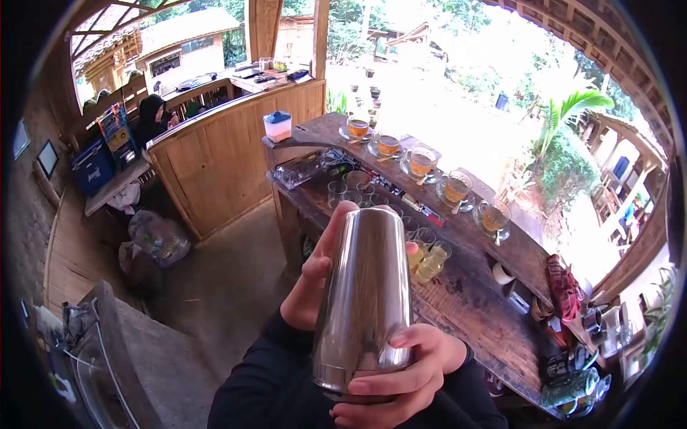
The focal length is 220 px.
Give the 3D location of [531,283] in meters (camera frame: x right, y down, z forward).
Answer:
(0.538, 0.209, 0.453)

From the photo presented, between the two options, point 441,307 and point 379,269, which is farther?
point 441,307

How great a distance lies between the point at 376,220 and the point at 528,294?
76.5 cm

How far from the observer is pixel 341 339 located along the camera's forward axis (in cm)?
14.2

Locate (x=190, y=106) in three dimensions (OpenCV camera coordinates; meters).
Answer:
(-1.686, -1.139, 1.730)

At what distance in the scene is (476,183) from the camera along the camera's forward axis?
113.2cm

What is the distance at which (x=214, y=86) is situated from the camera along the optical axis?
168.1cm

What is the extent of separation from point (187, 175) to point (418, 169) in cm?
125.7

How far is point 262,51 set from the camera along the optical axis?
6.192ft

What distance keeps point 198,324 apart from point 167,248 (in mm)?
569

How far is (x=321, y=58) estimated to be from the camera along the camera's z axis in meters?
1.34

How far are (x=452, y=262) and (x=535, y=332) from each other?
0.46 meters

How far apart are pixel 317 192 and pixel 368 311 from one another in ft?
2.08

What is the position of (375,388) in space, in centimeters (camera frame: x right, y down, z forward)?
(1.7, 10.7, 10.2)

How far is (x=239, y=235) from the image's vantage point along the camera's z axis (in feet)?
4.86

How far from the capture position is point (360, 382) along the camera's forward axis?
105mm

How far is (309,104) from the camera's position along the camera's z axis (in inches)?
60.96

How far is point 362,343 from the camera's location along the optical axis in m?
0.14

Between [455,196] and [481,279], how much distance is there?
0.990 ft
